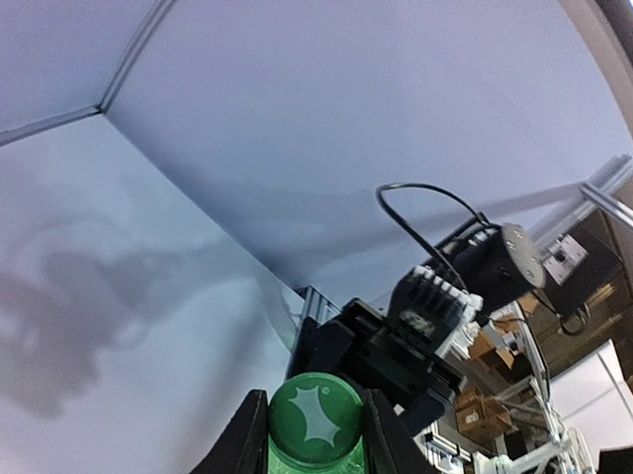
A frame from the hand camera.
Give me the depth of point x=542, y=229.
71.9 centimetres.

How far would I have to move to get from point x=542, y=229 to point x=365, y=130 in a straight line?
51.4 centimetres.

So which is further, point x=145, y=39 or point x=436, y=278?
Point x=145, y=39.

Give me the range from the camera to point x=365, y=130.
68.7 centimetres.

